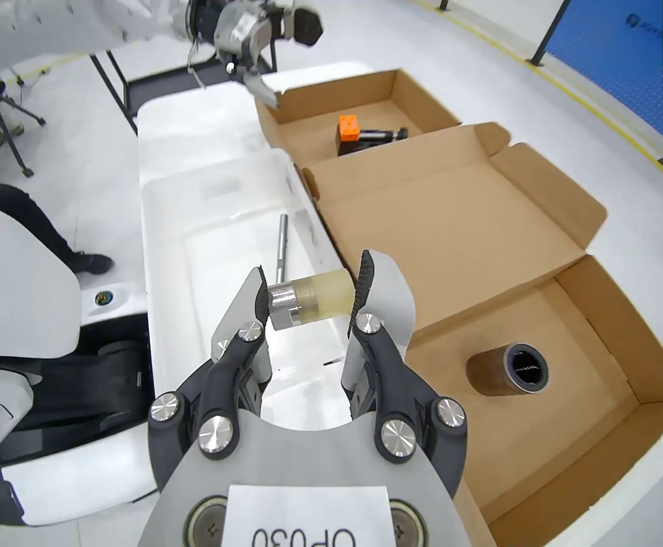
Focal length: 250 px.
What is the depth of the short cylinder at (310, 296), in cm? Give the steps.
Real span ≈ 2.2 cm
Endpoints: (306, 277), (316, 320)
Span in pixels = √((316 − 306)² + (320 − 277)²) = 44 px
Distance = focal length × real span ÷ span in pixels = 250 × 2.2 ÷ 44 = 12.5 cm
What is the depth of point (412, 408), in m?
0.064
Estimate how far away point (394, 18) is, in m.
2.323
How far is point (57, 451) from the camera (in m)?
0.524
